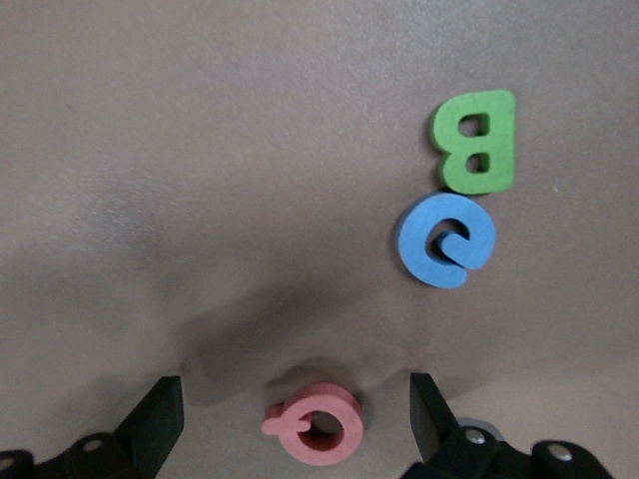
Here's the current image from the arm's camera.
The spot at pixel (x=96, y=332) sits 0.146 m from the camera.
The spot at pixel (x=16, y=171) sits 0.131 m from the camera.
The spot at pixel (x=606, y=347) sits 0.144 m from the camera.
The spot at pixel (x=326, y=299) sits 0.141 m from the camera.
